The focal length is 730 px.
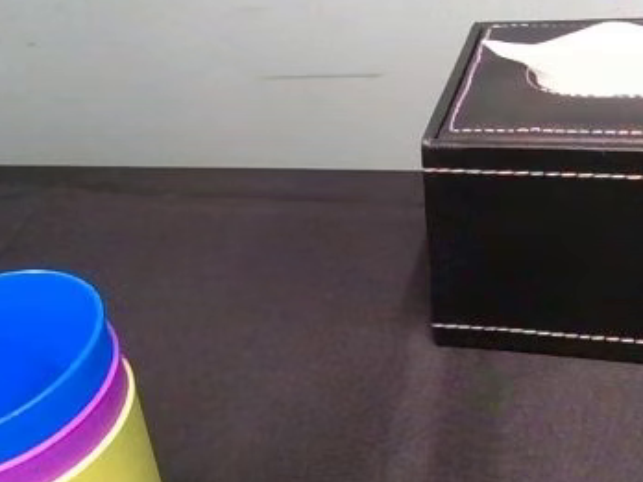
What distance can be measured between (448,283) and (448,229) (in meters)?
0.026

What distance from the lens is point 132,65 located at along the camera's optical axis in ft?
2.500

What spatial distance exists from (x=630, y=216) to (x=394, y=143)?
48.3 centimetres

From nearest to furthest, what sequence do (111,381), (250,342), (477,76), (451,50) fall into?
1. (111,381)
2. (477,76)
3. (250,342)
4. (451,50)

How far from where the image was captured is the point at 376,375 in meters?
0.298

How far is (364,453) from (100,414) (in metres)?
0.119

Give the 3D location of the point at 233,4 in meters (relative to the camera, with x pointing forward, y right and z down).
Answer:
(0.691, -0.078, -0.214)

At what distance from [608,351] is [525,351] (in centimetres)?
3.3

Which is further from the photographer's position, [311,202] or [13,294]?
[311,202]

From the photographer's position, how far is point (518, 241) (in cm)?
26.6

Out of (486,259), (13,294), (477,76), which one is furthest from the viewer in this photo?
(477,76)

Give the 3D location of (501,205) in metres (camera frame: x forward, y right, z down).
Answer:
(0.260, 0.065, -0.012)

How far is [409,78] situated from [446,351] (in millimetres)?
422

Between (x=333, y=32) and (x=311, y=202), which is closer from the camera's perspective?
(x=311, y=202)

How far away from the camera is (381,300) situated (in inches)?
13.40

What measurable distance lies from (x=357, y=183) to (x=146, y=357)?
0.167m

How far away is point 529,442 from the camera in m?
0.257

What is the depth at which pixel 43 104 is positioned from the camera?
82.4cm

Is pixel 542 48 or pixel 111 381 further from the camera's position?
pixel 542 48

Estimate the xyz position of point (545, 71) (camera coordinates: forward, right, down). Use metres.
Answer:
(0.285, 0.088, -0.066)

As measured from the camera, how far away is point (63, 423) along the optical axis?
6.53 inches

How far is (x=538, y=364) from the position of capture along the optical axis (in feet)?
0.951

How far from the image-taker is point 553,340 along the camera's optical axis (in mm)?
287
